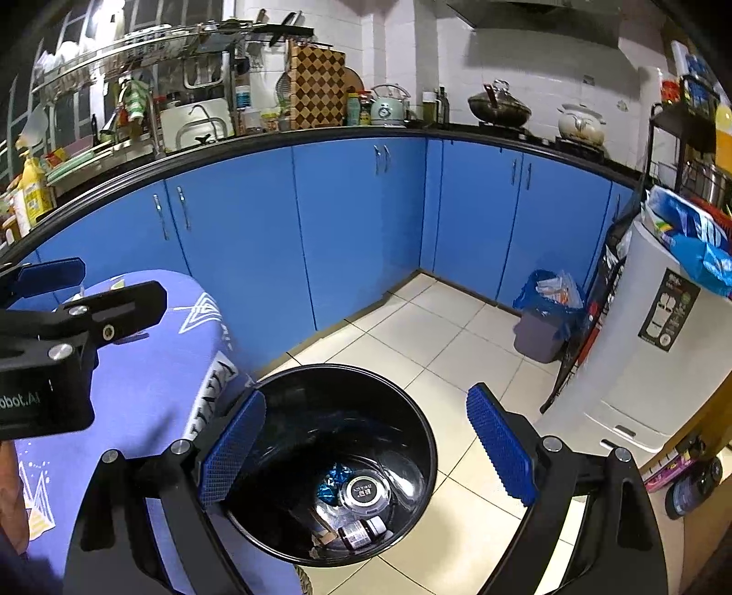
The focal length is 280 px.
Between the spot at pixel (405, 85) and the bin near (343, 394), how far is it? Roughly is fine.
About 166cm

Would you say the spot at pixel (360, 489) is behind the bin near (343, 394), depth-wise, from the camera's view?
Yes

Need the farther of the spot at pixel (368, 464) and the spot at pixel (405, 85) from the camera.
The spot at pixel (405, 85)

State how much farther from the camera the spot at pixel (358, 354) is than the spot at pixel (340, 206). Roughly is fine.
About 16cm

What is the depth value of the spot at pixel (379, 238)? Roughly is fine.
About 112cm

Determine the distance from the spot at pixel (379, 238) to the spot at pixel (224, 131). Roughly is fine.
About 80cm

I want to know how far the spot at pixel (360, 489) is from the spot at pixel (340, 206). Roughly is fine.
About 82cm

